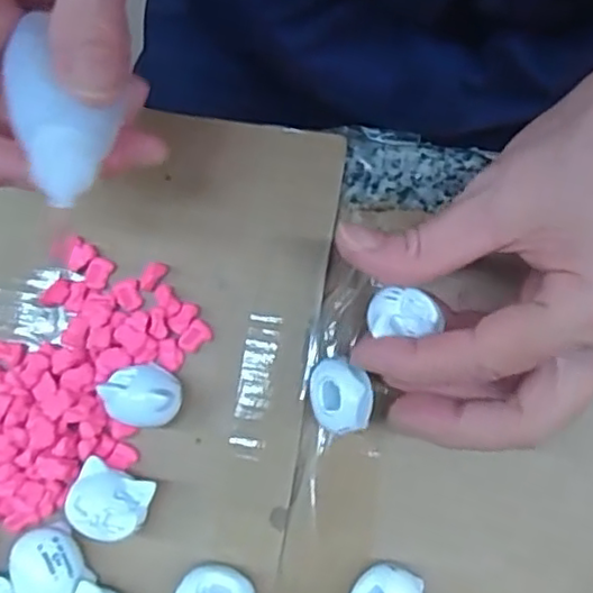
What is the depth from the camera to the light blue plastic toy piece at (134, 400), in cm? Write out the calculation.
Edge pixels: (96, 393), (182, 393)
Real span parallel to the image plane ≈ 3.0 cm
Span in pixels = 182 - 96 = 86 px
Focal length ≈ 700 px
Distance from the camera = focal length · real span / span in pixels = 700 · 3.0 / 86 = 24.4 cm
